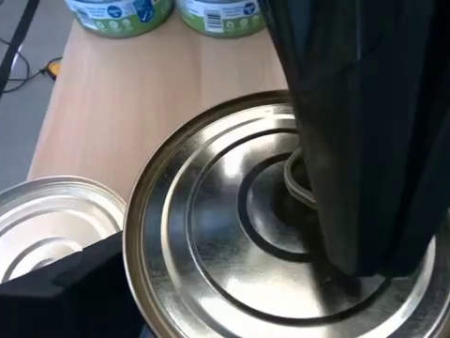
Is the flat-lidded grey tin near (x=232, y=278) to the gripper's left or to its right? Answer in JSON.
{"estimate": "left"}

